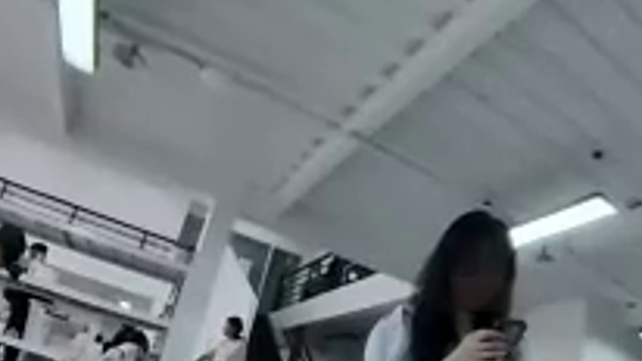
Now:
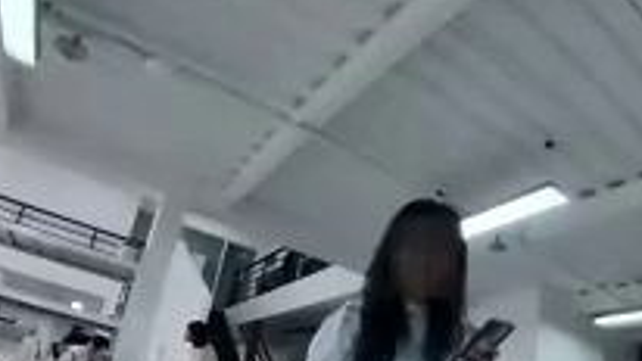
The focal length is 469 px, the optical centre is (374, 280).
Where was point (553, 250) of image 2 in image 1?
[600, 262]
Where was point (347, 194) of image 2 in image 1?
[395, 202]
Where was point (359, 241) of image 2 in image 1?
[408, 250]
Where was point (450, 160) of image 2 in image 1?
[498, 169]
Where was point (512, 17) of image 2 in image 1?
[562, 27]
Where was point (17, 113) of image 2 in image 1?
[74, 119]
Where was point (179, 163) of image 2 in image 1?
[230, 169]
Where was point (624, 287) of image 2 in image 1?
out of view
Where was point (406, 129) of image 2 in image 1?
[455, 138]
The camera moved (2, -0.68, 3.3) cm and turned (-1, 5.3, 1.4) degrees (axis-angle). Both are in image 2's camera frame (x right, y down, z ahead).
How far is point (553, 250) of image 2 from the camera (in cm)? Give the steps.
Match in image 1: (600, 262)
Lens distortion: too large to triangulate
Depth ≈ 448.2 cm
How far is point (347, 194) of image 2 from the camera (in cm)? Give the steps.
Match in image 1: (395, 202)
Lens distortion: small
Without the rotation = (395, 202) rotated by (1, -5.3, -1.4) degrees = (350, 194)
Parallax in x = 350 - 347 = 3 px, too small to triangulate
Depth ≈ 400.8 cm
